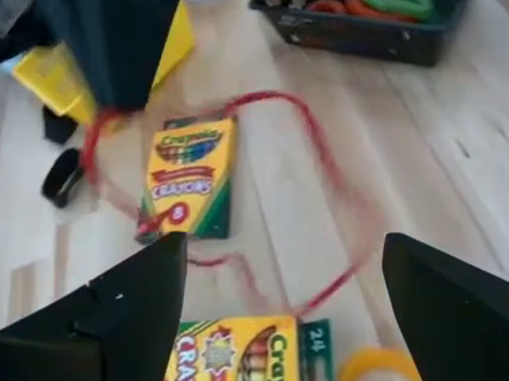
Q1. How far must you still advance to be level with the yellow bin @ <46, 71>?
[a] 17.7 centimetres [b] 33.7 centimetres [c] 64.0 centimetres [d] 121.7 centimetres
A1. [b] 33.7 centimetres

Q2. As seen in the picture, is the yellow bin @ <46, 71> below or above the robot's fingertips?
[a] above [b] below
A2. [a] above

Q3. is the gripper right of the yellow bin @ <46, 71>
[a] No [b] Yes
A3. [b] Yes

